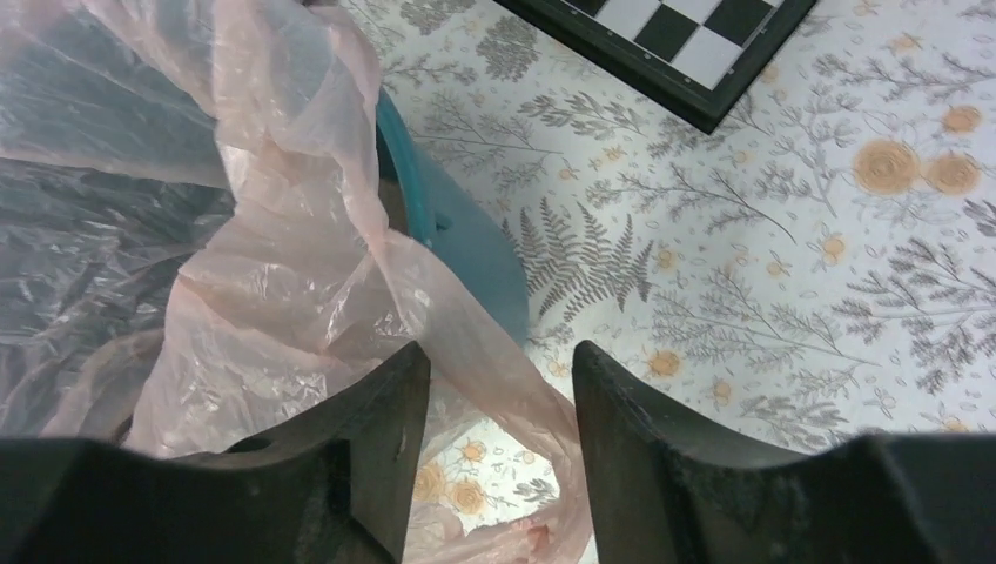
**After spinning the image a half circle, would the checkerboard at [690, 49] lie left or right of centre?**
left

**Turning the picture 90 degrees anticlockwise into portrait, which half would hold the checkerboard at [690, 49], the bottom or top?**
top

